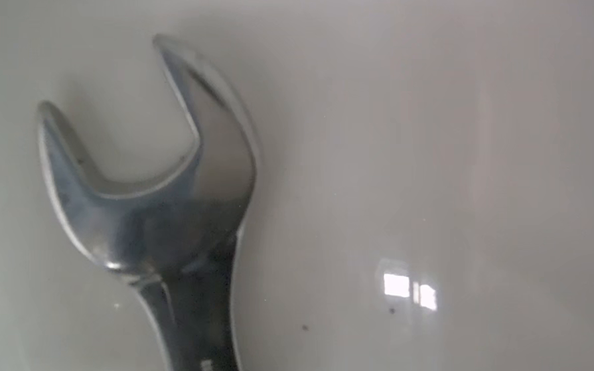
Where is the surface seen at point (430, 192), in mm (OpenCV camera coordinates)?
(20, 1, 72)

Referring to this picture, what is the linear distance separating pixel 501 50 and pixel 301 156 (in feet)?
0.099

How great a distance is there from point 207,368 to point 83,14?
0.056m

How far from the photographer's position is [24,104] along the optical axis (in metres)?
0.063

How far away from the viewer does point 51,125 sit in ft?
0.200

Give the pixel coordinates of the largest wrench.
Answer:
(156, 189)

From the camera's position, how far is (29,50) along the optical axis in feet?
0.199

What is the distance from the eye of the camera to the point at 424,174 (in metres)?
0.071

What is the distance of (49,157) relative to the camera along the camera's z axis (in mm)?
61

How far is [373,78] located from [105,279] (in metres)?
0.052

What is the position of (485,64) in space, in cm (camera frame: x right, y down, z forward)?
(2.5, -1.6, 6.6)

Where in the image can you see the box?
[569, 148]

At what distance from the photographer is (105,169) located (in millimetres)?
64

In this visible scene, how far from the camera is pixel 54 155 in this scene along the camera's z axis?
0.201 feet

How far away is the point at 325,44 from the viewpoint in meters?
0.064

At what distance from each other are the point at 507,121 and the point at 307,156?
2.8 cm
